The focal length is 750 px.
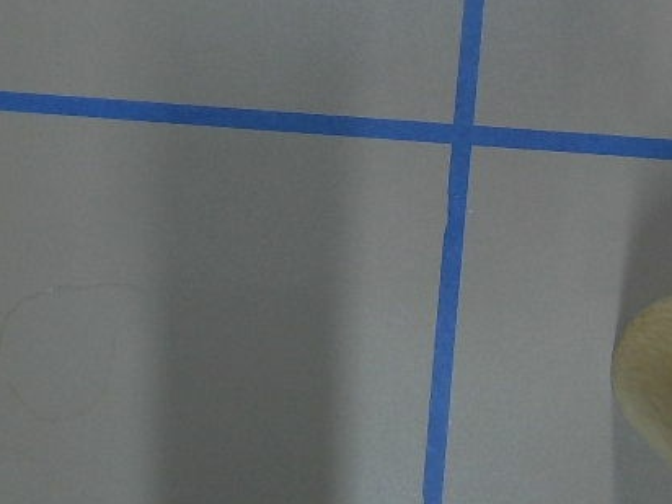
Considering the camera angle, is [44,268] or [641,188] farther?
[44,268]

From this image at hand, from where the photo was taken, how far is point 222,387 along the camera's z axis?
38.9 centimetres

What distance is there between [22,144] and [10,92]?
0.090 ft

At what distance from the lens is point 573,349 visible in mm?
366

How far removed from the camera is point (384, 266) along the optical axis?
37.5cm

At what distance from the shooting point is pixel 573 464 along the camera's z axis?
36.9 centimetres

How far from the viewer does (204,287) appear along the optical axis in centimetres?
38.7

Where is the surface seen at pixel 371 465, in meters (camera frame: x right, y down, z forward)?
(0.018, 0.106, 0.381)

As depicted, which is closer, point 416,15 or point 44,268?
point 416,15

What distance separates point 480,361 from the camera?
37.2 centimetres

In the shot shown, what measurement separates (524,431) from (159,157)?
0.749ft

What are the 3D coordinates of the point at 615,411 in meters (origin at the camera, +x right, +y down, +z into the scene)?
(0.137, 0.078, 0.365)

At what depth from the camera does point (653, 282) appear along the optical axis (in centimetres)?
36.0

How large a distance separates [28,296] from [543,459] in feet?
0.894

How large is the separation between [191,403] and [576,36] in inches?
10.43

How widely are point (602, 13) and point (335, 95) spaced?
0.450ft

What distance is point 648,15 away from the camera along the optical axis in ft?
1.159

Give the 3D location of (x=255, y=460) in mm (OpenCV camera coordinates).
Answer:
(-40, 105, 388)

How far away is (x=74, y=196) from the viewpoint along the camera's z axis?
1.290ft

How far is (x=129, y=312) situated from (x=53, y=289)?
41mm
